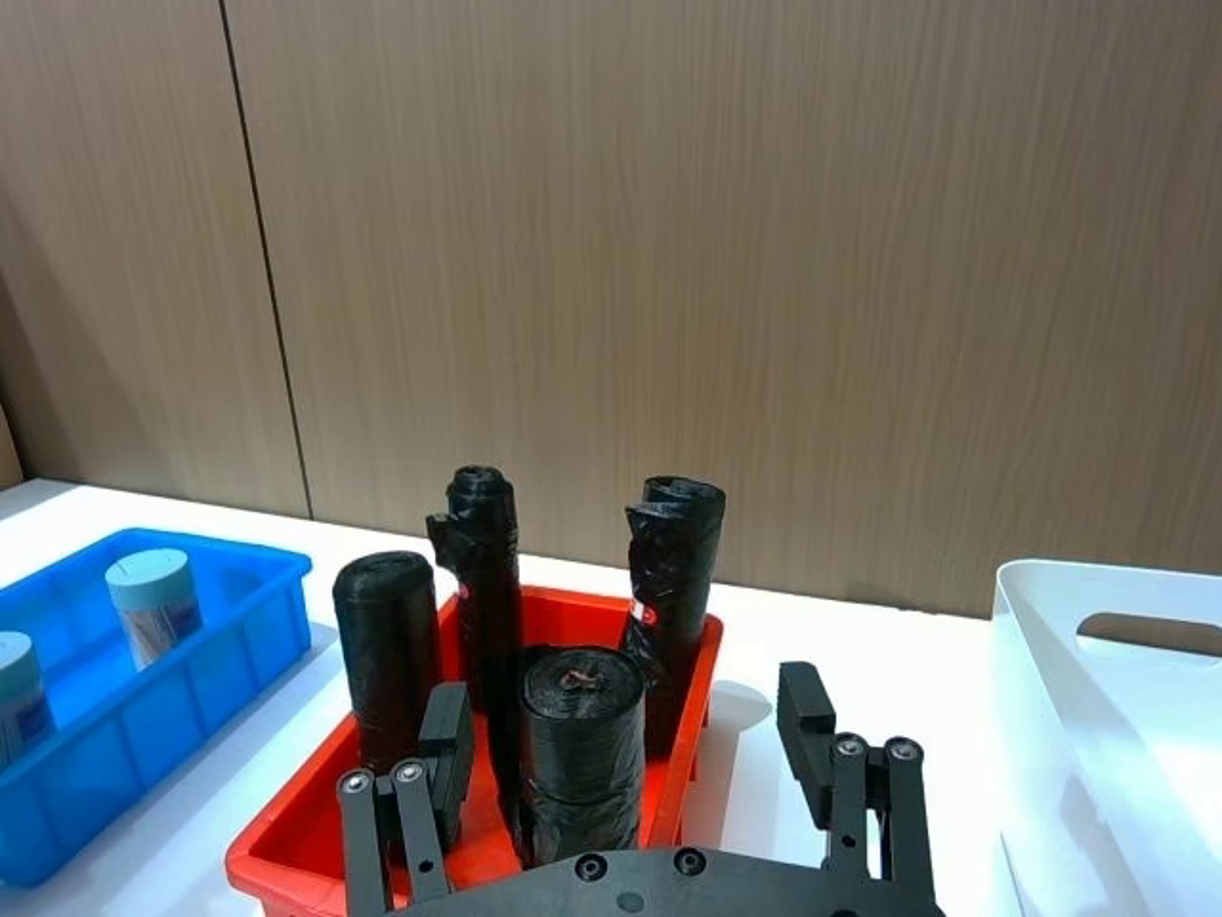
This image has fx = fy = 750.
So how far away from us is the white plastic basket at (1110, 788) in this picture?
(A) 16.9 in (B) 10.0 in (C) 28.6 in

(A)

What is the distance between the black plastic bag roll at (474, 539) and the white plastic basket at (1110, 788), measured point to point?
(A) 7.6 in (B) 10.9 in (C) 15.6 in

(C)

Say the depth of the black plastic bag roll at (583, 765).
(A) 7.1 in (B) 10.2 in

(B)

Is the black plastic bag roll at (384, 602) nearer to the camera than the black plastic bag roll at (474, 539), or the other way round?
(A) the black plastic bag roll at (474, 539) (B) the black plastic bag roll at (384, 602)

(B)

